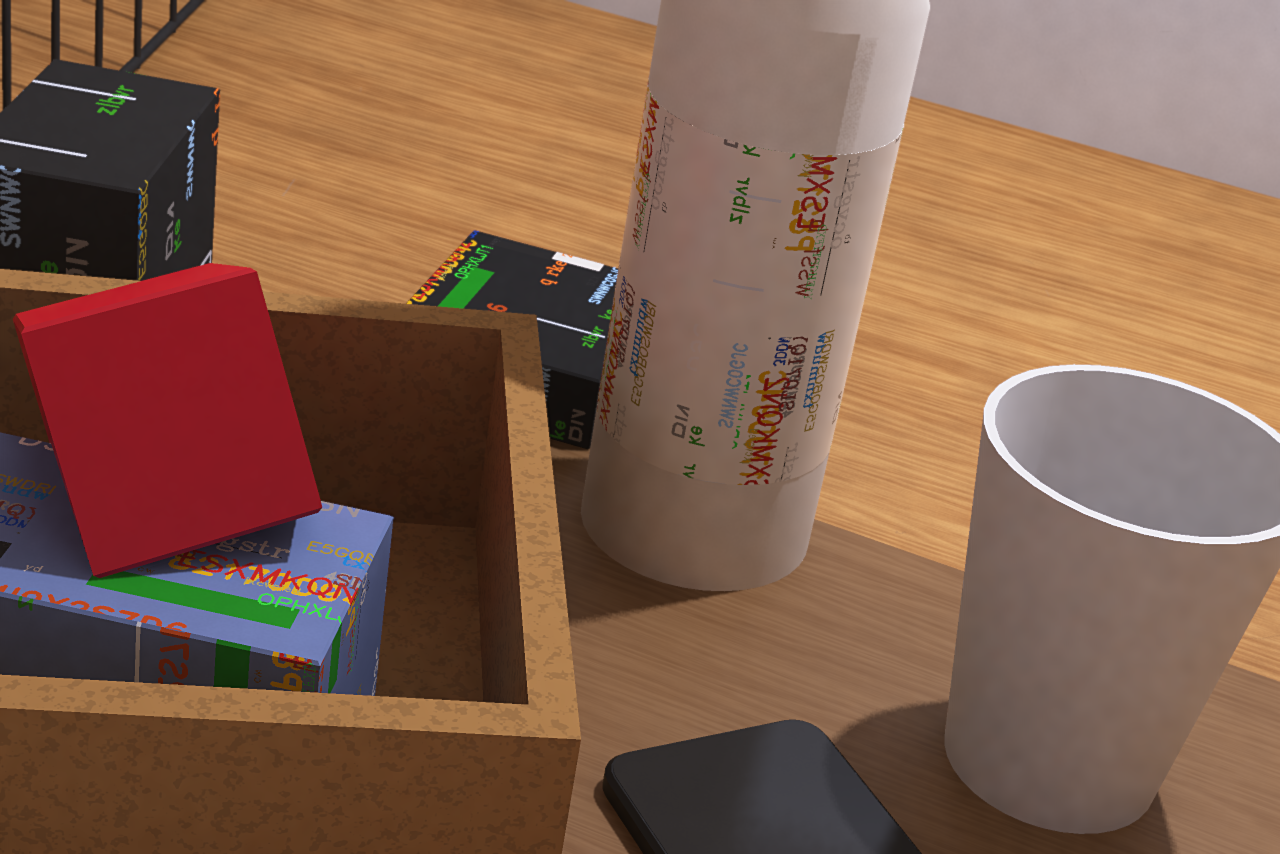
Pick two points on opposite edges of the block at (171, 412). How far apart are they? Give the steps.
Real size ~ 5.7 cm
Opposite edges: (52, 447), (286, 380)
Apparent size = sqrt((286 - 52)**2 + (447 - 380)**2) = 243 px
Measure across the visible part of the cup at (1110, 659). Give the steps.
Real size ~ 12.9 cm
Opposite edges: (1090, 833), (1145, 373)
Apparent size = sqrt((1145 - 1090)**2 + (833 - 373)**2) = 463 px
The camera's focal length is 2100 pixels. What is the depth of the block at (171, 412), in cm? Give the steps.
Depth = focal length * real size / apparent size = 2100 * 5.7 / 243 = 49.3 cm
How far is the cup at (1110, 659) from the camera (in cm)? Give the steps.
Depth = focal length * real size / apparent size = 2100 * 12.9 / 463 = 58.5 cm
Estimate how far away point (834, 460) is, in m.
0.742
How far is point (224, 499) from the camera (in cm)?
51.1
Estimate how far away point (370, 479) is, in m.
0.651
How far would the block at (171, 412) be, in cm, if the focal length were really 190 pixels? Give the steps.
Depth = focal length * real size / apparent size = 190 * 5.7 / 243 = 4.5 cm
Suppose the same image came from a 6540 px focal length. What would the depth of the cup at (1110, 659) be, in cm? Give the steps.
Depth = focal length * real size / apparent size = 6540 * 12.9 / 463 = 182.2 cm
